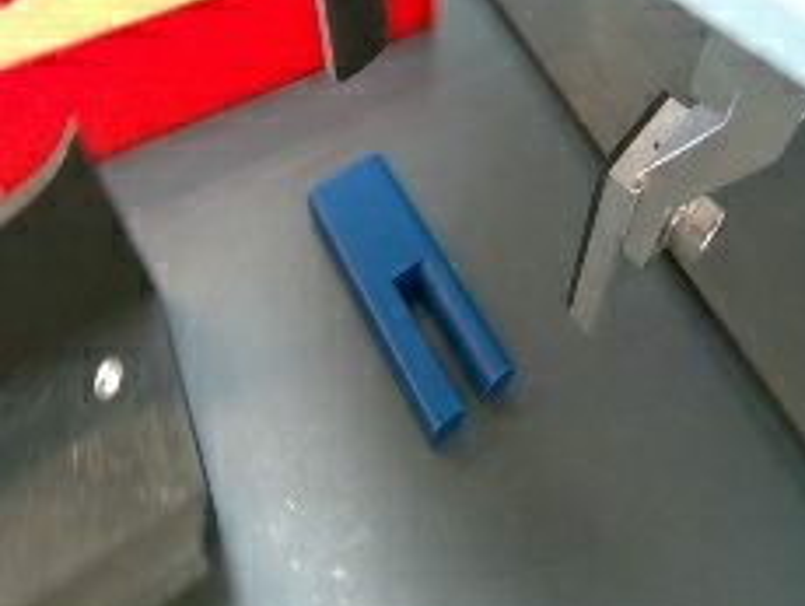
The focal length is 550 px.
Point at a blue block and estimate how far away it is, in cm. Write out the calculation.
Position in the image: (383, 250)
Endpoints: (369, 317), (453, 273)
Apparent span = sqrt((453 - 369)^2 + (317 - 273)^2) = 95 px
True span ≈ 3.7 cm
Distance from the camera = focal length * true span / apparent span = 550 * 3.7 / 95 = 21.4 cm
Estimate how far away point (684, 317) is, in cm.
24.0
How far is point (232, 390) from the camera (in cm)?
21.6
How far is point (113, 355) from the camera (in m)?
0.21
